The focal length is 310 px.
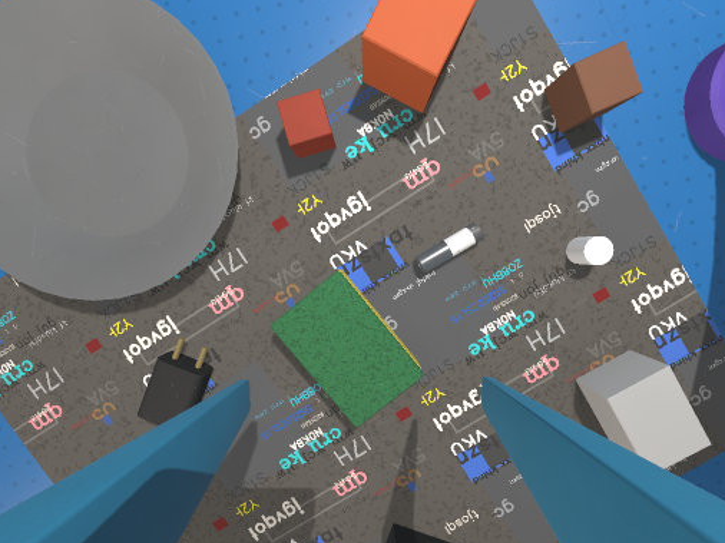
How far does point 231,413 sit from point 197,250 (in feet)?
0.440

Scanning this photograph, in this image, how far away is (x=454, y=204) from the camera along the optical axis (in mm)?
236

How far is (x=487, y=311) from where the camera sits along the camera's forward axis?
9.51 inches

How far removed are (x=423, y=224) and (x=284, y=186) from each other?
0.364 feet

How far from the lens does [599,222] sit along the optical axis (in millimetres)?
235

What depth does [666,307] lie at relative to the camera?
0.239 metres

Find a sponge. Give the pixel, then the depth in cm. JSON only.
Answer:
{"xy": [348, 348], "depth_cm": 22.0}

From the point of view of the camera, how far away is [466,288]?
0.789 feet

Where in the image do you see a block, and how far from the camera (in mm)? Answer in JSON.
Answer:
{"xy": [411, 45], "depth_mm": 180}

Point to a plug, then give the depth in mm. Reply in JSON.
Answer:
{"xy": [175, 384], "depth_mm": 229}

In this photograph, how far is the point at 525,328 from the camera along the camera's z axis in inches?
9.53

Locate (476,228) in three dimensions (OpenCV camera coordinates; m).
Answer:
(0.083, -0.031, 0.224)

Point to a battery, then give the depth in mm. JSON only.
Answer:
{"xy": [449, 247], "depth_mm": 224}

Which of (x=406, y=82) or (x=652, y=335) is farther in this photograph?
(x=652, y=335)

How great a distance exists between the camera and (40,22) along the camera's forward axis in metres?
0.215

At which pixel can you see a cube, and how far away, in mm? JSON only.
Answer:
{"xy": [307, 123], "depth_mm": 204}

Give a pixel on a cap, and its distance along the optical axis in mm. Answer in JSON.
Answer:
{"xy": [589, 250], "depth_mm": 217}

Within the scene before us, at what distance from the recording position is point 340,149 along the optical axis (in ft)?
0.769

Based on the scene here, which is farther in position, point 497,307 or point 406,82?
point 497,307

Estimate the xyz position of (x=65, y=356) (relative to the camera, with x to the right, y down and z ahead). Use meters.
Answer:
(-0.241, 0.069, 0.250)

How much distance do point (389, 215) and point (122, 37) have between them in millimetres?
228

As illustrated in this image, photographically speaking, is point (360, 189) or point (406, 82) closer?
point (406, 82)

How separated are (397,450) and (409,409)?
0.037 meters
